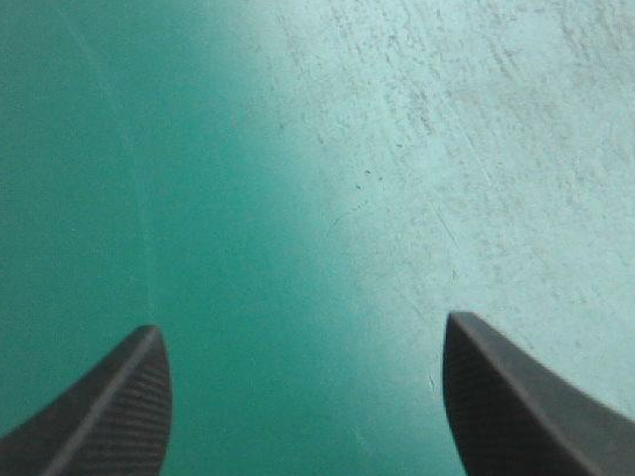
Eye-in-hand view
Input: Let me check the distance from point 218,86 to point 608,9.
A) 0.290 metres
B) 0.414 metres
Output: A
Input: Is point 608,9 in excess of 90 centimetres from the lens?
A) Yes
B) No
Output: B
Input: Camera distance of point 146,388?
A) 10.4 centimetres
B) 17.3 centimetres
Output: A
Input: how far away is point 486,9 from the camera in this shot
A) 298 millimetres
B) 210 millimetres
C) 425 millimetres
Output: C
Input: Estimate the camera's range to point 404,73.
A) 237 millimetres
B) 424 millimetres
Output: B
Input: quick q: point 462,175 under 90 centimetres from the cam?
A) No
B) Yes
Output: B
